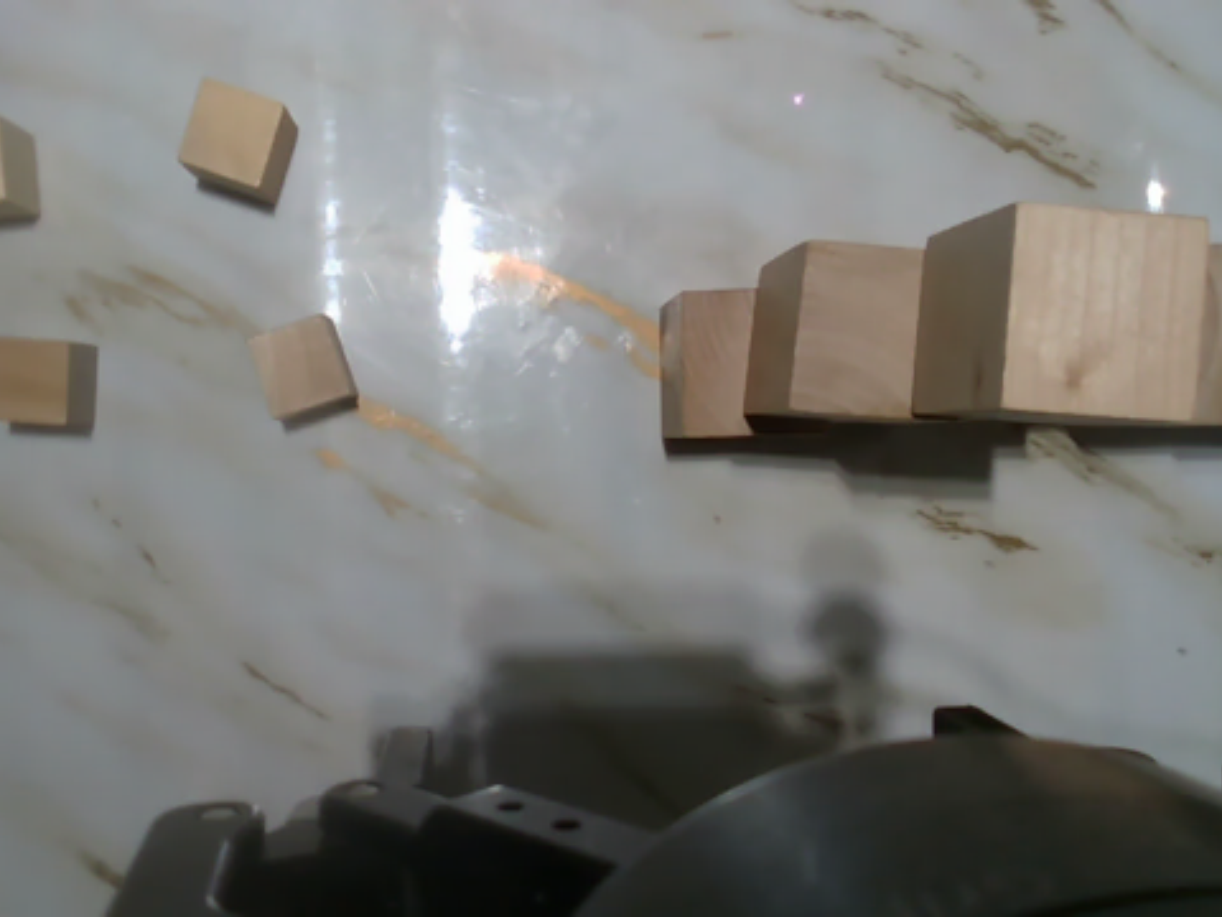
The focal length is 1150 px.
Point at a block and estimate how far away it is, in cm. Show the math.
Pixel: (1060, 329)
Opposite edges: (1055, 422), (1067, 208)
Span in the image = sqrt((1067 - 1055)^2 + (422 - 208)^2) = 214 px
Physical span: about 5.1 cm
Distance = focal length * physical span / span in the image = 1150 * 5.1 / 214 = 27.4 cm
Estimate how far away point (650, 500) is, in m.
0.427
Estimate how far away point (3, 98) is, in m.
0.425
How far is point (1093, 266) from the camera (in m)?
0.277
